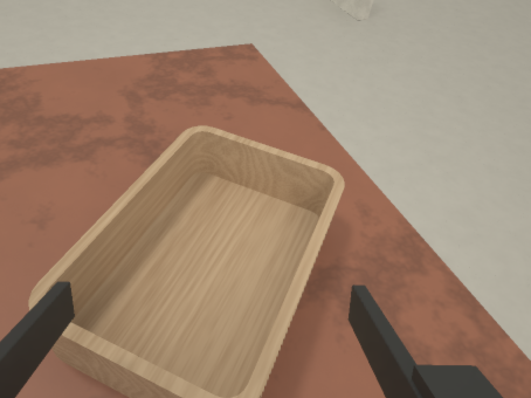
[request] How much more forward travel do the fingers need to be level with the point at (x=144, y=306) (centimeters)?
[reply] Still 8 centimeters.
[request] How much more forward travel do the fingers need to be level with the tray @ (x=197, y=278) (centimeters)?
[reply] Still 11 centimeters.
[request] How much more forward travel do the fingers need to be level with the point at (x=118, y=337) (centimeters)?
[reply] Still 6 centimeters.
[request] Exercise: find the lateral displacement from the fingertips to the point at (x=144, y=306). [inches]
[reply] Approximately 2 inches left.
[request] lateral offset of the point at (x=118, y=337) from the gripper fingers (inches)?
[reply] Roughly 2 inches left for the point at (x=118, y=337).
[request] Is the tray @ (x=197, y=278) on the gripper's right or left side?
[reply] That's left.
